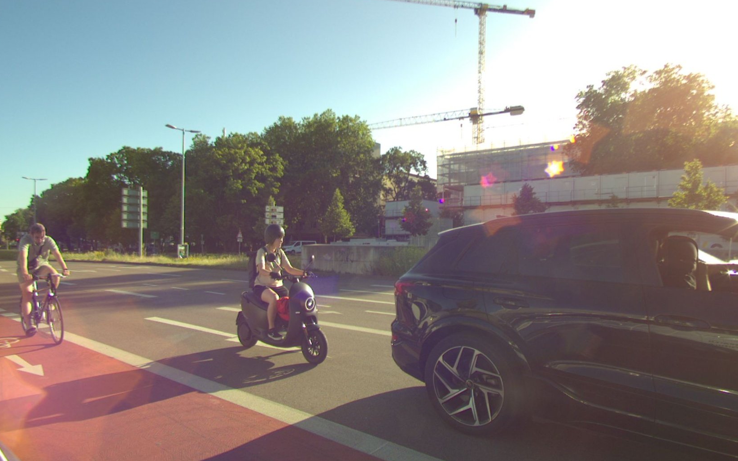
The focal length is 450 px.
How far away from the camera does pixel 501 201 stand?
169 ft

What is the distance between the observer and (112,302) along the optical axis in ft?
36.8

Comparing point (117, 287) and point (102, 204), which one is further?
point (102, 204)

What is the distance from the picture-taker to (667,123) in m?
48.1

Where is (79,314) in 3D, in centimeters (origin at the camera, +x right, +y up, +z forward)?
(-612, -172, 925)

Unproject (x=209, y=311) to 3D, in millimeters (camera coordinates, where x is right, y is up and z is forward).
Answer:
(-3422, -1684, 9474)

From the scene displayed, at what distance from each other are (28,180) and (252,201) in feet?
95.1

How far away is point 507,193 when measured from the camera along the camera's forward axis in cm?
5147

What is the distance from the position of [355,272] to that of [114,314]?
29.9 feet

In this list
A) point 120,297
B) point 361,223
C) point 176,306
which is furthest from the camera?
point 361,223

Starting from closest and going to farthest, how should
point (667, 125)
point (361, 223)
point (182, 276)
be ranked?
1. point (182, 276)
2. point (667, 125)
3. point (361, 223)

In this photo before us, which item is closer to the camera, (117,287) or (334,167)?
(117,287)

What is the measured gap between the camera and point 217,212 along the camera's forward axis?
62.3 meters

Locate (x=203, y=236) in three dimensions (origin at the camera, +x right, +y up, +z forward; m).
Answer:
(-25.05, -0.84, 66.46)

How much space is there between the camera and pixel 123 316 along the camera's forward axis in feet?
29.1

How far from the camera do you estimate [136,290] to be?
1367 centimetres

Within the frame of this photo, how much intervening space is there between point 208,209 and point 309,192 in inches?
764

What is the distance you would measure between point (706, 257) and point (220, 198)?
65.4 meters

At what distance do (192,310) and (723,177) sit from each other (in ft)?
153

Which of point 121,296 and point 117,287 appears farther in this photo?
point 117,287

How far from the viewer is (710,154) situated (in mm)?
46735

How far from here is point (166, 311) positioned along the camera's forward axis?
9642 mm

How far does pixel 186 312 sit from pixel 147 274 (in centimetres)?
1297
